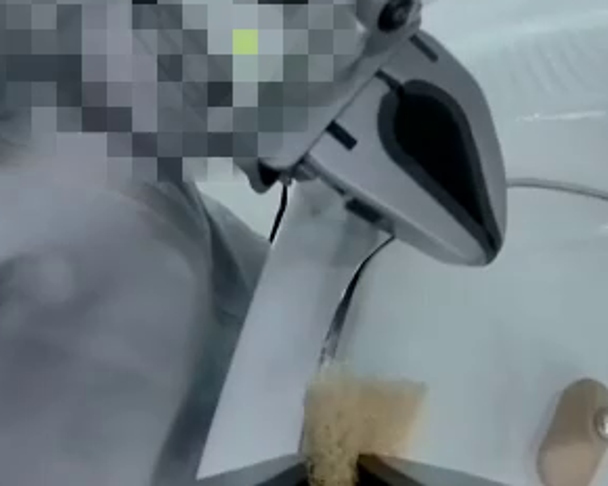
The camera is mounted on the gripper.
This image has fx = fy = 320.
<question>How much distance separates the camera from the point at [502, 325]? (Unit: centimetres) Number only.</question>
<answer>21.5</answer>
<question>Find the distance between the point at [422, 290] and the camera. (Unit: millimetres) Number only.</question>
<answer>270</answer>
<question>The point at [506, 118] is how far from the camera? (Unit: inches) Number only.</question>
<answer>8.4</answer>
